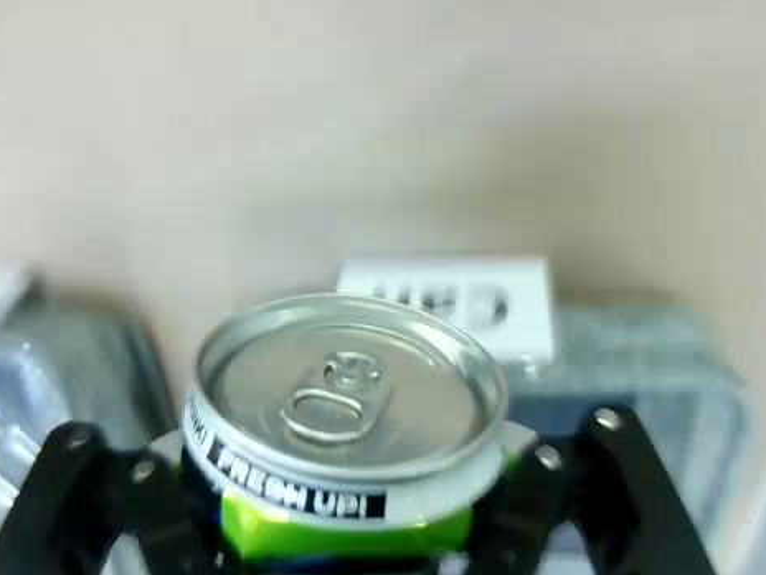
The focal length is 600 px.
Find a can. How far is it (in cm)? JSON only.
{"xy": [347, 432], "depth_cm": 9.7}
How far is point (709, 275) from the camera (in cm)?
29.2
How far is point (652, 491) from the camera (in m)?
0.09
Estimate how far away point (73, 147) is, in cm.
36.7
